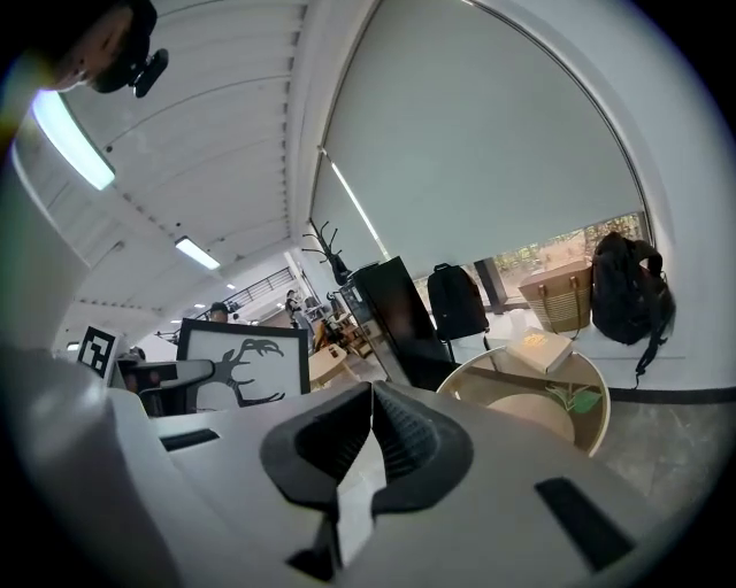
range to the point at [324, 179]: 2.01 m
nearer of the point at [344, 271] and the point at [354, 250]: The point at [344, 271]
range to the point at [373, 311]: 1.11 m
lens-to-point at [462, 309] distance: 1.03 m
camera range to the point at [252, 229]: 2.95 m
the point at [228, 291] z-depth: 4.20 m
